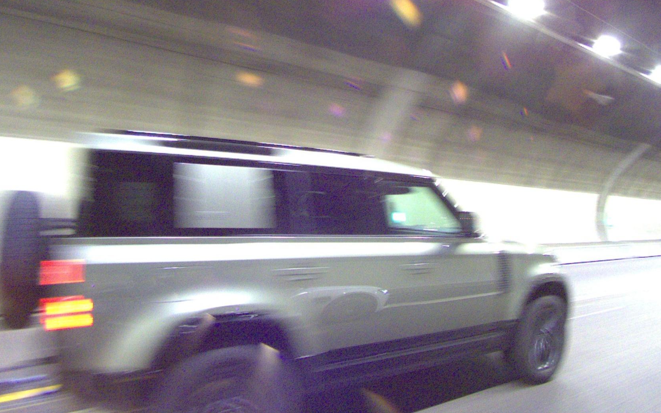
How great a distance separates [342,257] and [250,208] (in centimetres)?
158

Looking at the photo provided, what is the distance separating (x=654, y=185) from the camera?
30462 mm

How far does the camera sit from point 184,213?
6.99 ft

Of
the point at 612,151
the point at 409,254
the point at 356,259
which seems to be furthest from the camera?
the point at 612,151

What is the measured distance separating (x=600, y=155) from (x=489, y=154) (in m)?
9.75

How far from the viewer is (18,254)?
162cm

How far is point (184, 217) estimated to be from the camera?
81.7 inches

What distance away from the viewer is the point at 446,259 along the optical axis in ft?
10.2

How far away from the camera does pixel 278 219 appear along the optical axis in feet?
8.74

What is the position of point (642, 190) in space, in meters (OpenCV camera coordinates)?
(23.01, -1.12, 29.70)

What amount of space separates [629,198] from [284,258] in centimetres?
3438

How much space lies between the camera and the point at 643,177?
28523 mm

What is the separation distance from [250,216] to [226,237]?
1.55 metres

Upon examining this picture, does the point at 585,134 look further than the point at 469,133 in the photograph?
Yes

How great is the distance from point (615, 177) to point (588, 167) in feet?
14.5

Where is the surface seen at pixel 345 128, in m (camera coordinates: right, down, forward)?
(0.55, -2.67, 14.01)

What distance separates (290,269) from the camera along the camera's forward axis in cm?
228

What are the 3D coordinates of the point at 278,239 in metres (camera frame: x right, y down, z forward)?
(-0.31, 0.19, 2.33)

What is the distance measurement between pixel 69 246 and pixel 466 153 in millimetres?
17809

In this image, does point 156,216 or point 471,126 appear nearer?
point 156,216

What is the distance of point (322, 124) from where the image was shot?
13.4 meters

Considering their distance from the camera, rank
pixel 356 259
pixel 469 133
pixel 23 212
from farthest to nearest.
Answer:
pixel 469 133 > pixel 356 259 > pixel 23 212

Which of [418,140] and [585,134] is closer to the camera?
[418,140]
